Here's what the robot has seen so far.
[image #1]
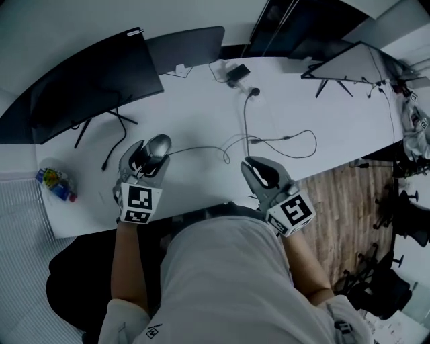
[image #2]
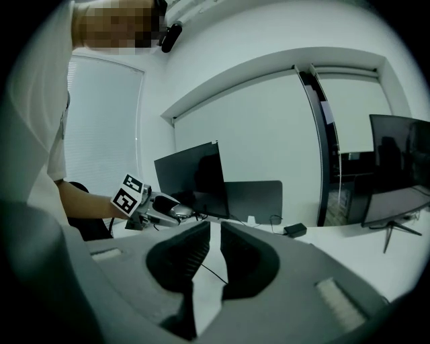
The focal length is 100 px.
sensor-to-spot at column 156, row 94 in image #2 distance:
97.6 cm
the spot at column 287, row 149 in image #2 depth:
55.4 cm
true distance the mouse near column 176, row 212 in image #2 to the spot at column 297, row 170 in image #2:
69.0 cm
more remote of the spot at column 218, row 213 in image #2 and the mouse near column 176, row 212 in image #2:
The spot at column 218, row 213 in image #2
